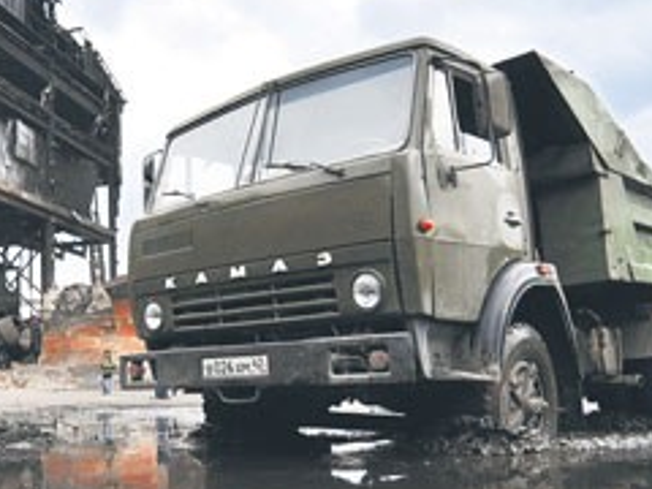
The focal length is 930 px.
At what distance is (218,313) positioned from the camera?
5798 millimetres

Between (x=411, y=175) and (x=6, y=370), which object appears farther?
(x=6, y=370)

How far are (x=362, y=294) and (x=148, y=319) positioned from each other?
1.62m

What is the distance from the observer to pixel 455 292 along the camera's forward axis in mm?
5600

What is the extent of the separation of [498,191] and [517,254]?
427 mm

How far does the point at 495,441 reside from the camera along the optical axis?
5.88 meters

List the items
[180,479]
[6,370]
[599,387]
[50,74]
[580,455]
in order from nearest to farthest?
[180,479] → [580,455] → [599,387] → [6,370] → [50,74]

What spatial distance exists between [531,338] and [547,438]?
638 mm

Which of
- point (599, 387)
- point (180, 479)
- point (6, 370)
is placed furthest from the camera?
point (6, 370)

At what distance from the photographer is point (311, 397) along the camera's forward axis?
691 cm

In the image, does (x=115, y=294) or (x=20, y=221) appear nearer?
(x=115, y=294)

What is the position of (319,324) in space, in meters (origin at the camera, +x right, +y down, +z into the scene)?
(-0.05, 0.47, 5.56)

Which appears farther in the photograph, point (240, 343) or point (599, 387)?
point (599, 387)

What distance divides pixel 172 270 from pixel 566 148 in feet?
9.99

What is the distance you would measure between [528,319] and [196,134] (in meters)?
2.57

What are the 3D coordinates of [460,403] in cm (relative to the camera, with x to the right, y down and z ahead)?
(78, 96, 598)

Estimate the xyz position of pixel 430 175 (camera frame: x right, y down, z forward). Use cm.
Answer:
(57, -40, 557)

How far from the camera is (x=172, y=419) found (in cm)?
1022

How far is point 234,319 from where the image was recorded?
5761 mm

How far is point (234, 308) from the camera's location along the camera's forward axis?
5.75 metres

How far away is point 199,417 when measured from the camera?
36.0 ft

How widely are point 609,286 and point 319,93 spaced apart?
9.03 ft

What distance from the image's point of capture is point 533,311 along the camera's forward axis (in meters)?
6.68
